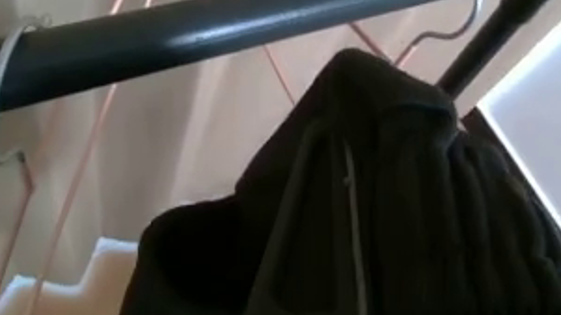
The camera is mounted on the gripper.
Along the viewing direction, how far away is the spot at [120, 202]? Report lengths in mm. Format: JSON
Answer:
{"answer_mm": 1216}
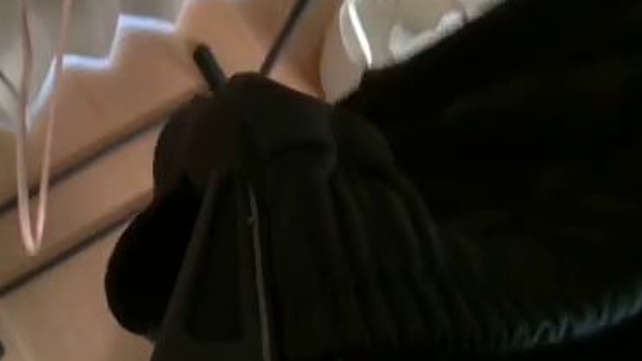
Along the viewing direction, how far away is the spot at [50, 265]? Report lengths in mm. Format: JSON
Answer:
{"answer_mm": 1195}
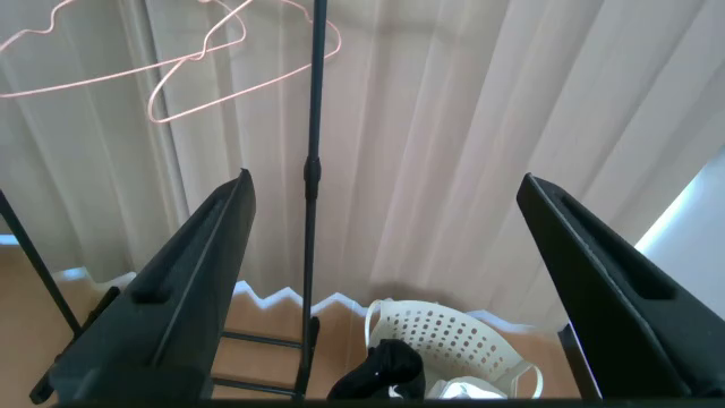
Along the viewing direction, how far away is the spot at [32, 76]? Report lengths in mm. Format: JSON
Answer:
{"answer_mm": 952}
